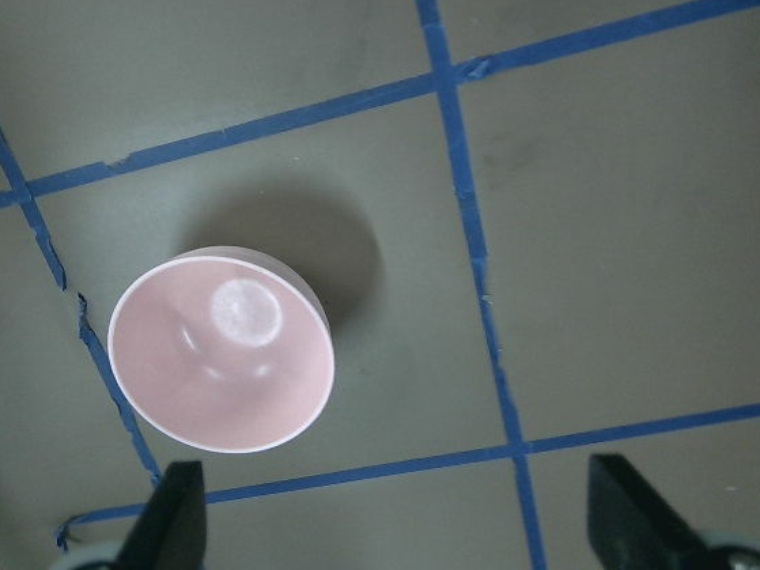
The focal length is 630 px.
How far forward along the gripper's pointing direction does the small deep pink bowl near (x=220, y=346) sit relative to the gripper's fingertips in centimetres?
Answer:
Depth-wise, along the approach, the small deep pink bowl near (x=220, y=346) lies in front of the fingers by 22.6 cm.
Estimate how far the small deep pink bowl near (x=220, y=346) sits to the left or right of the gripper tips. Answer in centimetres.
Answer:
The left/right displacement of the small deep pink bowl near (x=220, y=346) relative to the tool tip is 9.1 cm to the left.
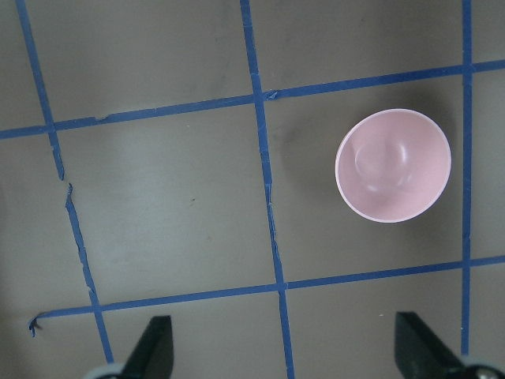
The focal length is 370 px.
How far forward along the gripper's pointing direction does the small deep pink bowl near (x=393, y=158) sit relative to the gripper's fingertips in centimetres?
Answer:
Depth-wise, along the approach, the small deep pink bowl near (x=393, y=158) lies in front of the fingers by 27.9 cm.
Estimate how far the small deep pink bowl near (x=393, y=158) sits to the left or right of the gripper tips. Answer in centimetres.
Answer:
The left/right displacement of the small deep pink bowl near (x=393, y=158) relative to the tool tip is 14.9 cm to the right.
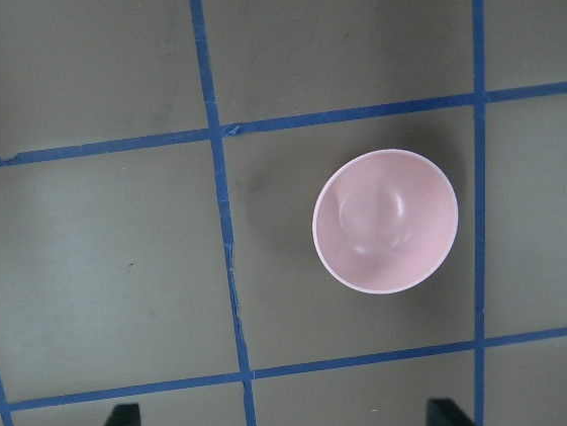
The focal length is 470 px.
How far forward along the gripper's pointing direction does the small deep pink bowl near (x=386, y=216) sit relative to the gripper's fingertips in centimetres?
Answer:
Depth-wise, along the approach, the small deep pink bowl near (x=386, y=216) lies in front of the fingers by 28.1 cm.
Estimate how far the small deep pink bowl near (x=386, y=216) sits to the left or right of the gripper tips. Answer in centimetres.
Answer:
The left/right displacement of the small deep pink bowl near (x=386, y=216) relative to the tool tip is 11.6 cm to the right.
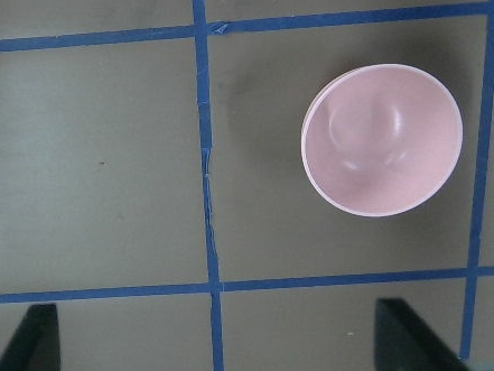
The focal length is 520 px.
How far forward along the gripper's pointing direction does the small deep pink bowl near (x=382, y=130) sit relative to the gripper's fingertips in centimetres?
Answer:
Depth-wise, along the approach, the small deep pink bowl near (x=382, y=130) lies in front of the fingers by 28.6 cm.
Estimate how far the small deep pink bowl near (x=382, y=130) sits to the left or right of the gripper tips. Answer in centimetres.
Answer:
The left/right displacement of the small deep pink bowl near (x=382, y=130) relative to the tool tip is 16.1 cm to the right.
